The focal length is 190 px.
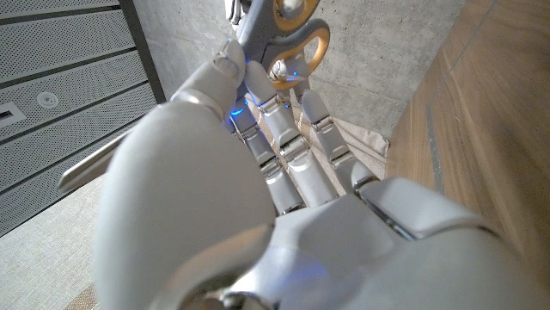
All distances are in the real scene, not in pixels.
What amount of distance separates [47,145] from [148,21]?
0.82 meters

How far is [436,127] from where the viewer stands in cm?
41.9

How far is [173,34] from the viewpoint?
1.11m

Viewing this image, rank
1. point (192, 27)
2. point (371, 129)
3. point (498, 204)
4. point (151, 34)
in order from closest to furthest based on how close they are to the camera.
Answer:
1. point (498, 204)
2. point (371, 129)
3. point (192, 27)
4. point (151, 34)

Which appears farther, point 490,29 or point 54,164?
point 54,164

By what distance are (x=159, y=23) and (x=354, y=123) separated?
1.20m

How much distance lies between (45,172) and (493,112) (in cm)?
170.1

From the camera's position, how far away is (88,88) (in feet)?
3.52

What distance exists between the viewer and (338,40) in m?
0.74

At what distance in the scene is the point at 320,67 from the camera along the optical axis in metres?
0.83

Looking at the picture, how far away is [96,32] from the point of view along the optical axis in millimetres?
1024

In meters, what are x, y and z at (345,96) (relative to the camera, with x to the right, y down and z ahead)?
(0.333, -0.254, 0.847)

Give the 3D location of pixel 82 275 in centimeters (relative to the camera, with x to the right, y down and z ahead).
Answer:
(-41.4, 23.4, 42.1)

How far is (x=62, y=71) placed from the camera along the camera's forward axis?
960 millimetres

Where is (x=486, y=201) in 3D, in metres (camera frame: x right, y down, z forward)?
(0.250, 0.045, 0.221)

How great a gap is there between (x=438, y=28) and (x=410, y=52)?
0.09m

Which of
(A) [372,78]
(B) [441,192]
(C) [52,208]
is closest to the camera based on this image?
(B) [441,192]

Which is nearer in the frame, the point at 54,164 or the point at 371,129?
the point at 371,129

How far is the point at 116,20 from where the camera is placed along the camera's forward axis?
108.3 centimetres

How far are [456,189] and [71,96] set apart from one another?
5.145 feet

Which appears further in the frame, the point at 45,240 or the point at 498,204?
the point at 45,240

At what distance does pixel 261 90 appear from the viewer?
127 mm

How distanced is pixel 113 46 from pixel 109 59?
0.07 m
